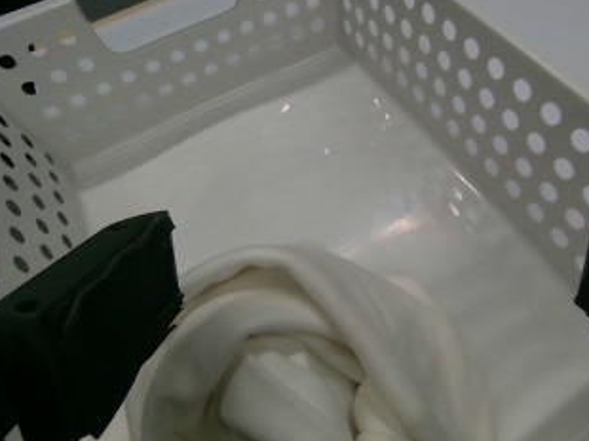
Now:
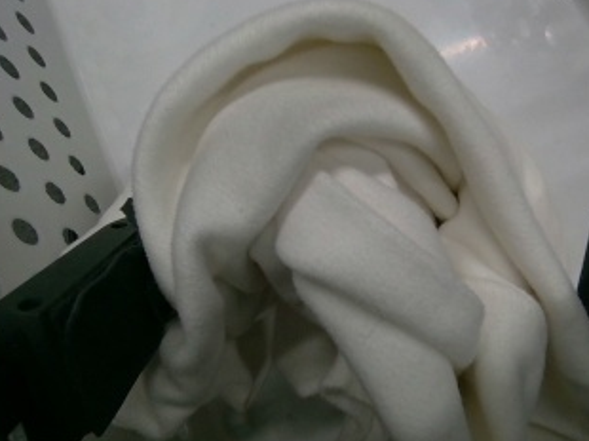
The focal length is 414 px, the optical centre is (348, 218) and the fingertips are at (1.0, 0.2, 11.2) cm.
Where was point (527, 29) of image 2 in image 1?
[456, 210]
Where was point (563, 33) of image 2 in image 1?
[480, 215]
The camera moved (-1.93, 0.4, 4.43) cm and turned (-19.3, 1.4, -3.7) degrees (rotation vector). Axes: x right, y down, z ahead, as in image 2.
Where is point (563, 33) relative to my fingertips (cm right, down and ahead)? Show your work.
Match in image 1: (480, 215)
Lens distortion: small
With the camera's turn undone = (480, 215) rotated by (19.3, -1.4, 3.7) degrees = (481, 79)
Disparity in x = 481 − 563 = -82 px
Pixels from centre = 481 − 348 = 133 px
Depth = (focal length × move right − pixels from centre × move ahead) / disparity = (414 × (-1.93) − 133 × 4.43) / (-82) = (-799.02 − 589.19) / (-82) = -1388.21 / (-82) = 16.9 cm
Right of the camera = (x − centre x) × depth / focal length = (563 − 348) × 16.9 / 414 = 8.8 cm
Down from the camera = (y − centre y) × depth / focal length = (33 − 218) × 16.9 / 414 = -7.6 cm
From the fingertips = (right, down, depth) − fingertips = (8.8, -7.6, 16.9) − (1.0, 0.2, 11.2) = (7.8, -7.8, 5.7) cm
Between the fingers? no
